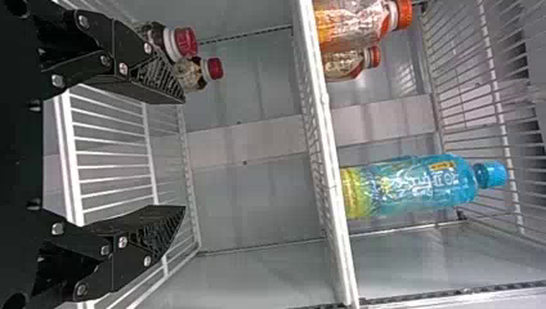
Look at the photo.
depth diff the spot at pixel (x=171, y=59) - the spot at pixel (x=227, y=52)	-0.265 m
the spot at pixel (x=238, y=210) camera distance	0.643 m
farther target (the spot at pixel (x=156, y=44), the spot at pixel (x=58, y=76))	the spot at pixel (x=156, y=44)
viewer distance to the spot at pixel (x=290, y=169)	0.634 m
